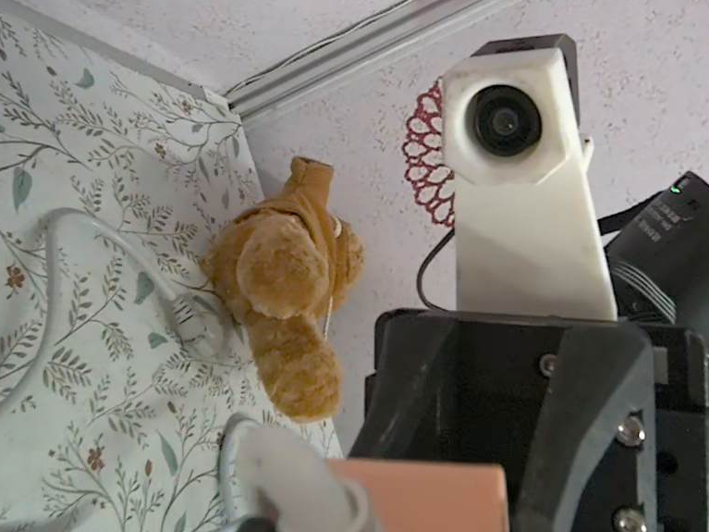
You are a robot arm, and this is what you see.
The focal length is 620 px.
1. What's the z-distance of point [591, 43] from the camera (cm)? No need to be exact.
It's about 70 cm away.
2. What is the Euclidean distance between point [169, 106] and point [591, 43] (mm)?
Roughly 479 mm in a straight line.
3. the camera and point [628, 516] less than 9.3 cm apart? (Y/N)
N
